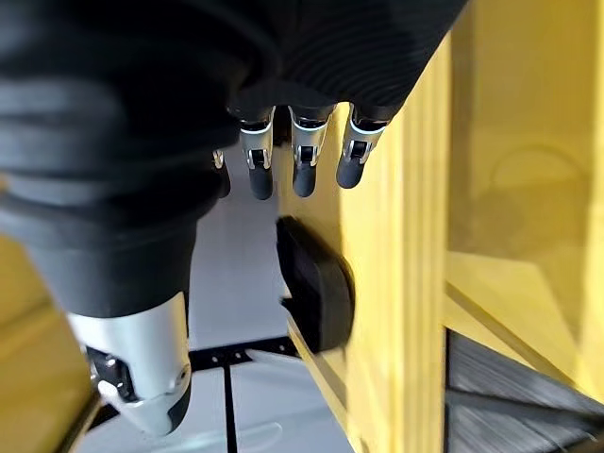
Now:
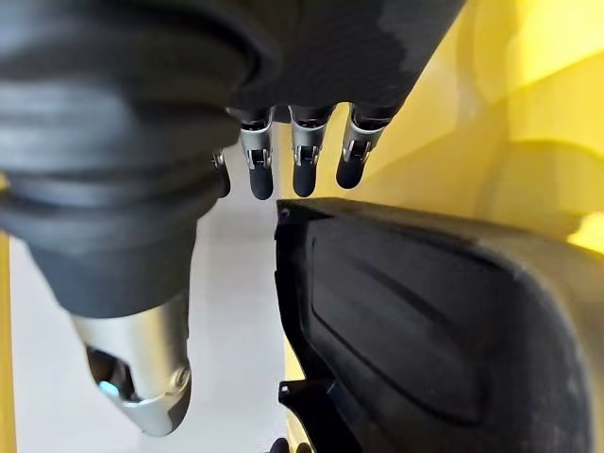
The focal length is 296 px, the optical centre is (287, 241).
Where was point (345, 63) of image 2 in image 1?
on the gripper
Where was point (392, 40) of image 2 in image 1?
on the gripper
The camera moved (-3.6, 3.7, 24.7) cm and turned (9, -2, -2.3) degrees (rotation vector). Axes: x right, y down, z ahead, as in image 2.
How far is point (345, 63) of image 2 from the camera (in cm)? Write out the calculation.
Match in image 1: it moves with the camera, so can't triangulate
Depth by eye ≈ 7.0 cm
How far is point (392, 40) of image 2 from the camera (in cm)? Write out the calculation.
Match in image 1: it moves with the camera, so can't triangulate
Depth by eye ≈ 6.6 cm
